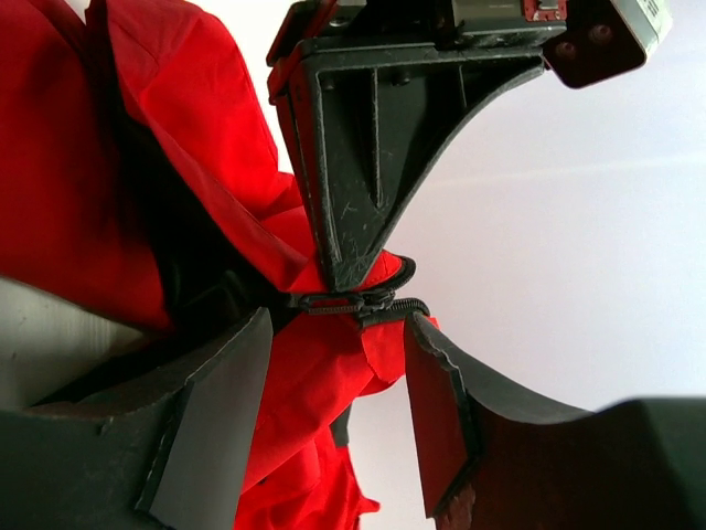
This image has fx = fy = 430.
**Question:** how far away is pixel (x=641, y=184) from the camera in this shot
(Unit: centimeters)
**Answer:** 70.6

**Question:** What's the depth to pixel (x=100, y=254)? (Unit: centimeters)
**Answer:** 21.4

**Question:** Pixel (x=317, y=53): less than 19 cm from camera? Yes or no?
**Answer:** Yes

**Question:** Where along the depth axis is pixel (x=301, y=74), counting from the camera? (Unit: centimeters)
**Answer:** 13.8

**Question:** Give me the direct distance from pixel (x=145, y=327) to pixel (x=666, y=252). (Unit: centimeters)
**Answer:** 76.8

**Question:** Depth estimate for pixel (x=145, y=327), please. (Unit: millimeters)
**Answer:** 270

